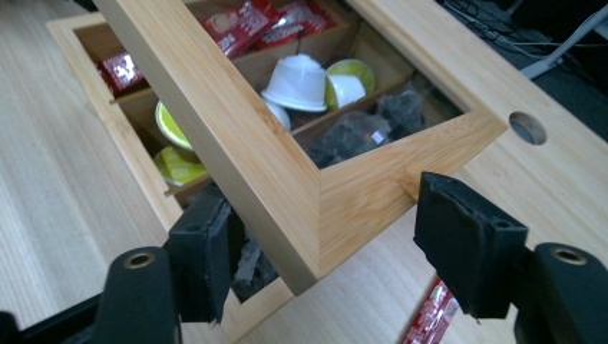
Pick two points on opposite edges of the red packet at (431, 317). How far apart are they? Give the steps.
Real span: about 2.4 cm
Edges: (419, 310), (448, 326)
Apparent span = sqrt((448 - 419)^2 + (326 - 310)^2) = 33 px
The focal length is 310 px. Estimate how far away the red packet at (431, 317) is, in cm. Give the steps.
Distance = focal length * real span / apparent span = 310 * 2.4 / 33 = 22.5 cm
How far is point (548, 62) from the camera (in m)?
1.566
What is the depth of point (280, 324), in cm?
21.0
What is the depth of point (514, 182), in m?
0.320
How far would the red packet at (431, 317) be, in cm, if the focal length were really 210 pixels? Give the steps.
Distance = focal length * real span / apparent span = 210 * 2.4 / 33 = 15.3 cm
